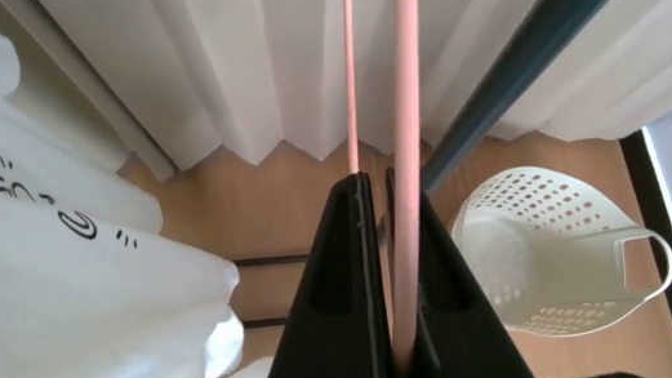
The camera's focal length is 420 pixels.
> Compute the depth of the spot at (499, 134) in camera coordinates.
Approximately 130.2 centimeters.
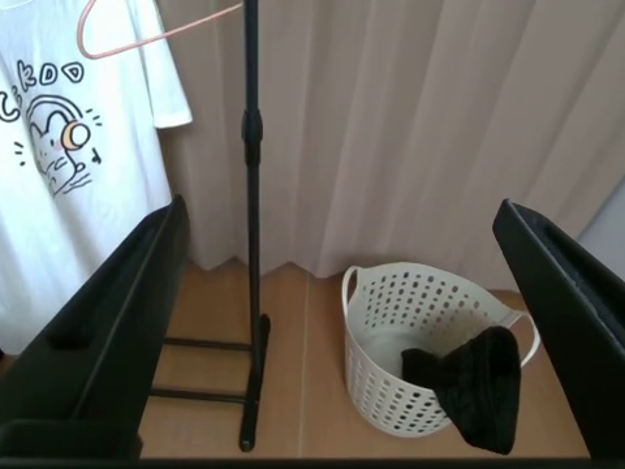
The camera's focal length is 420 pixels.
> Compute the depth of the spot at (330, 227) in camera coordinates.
Approximately 132.4 centimeters.
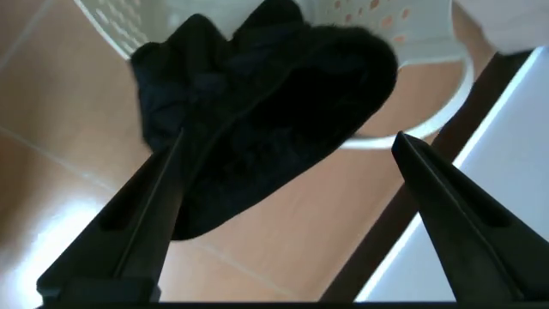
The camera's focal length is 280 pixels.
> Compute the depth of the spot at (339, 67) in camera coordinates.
Approximately 23.1 centimeters.
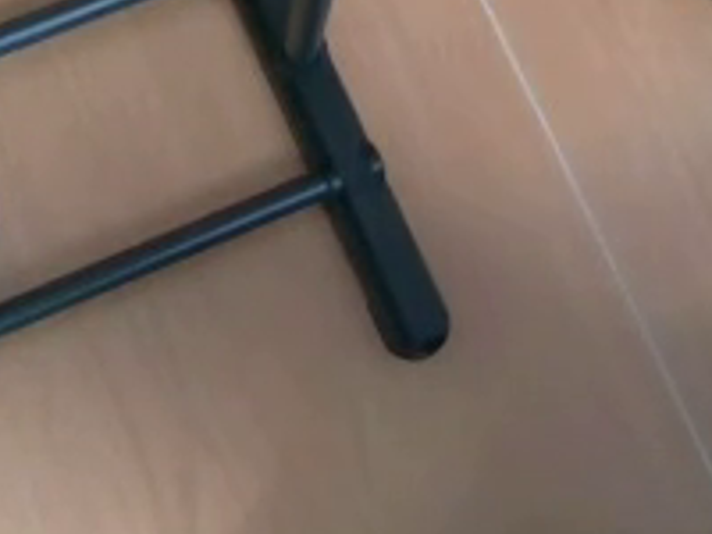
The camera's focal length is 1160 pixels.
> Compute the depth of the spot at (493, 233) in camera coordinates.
Approximately 76.6 centimeters.
